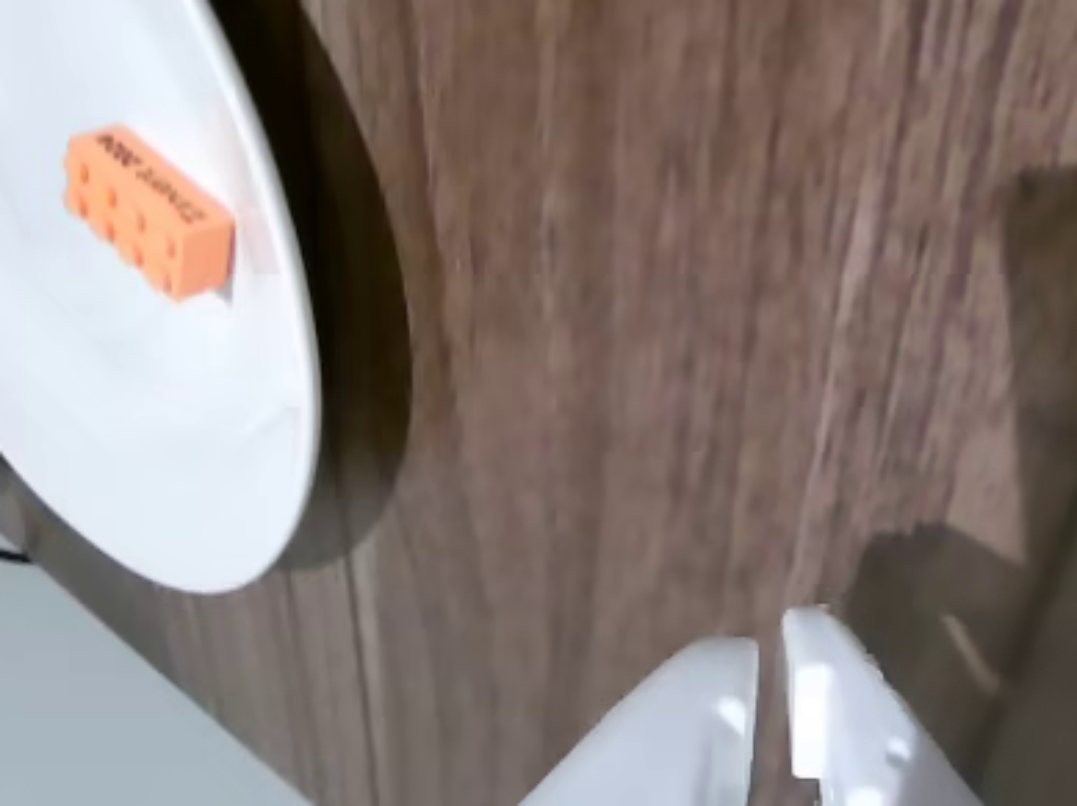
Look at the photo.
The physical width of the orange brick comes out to 20 mm.
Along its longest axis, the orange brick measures 42 mm.
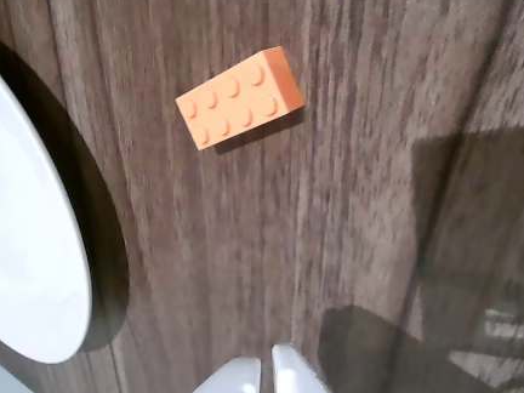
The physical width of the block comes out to 16 mm.
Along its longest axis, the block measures 33 mm.
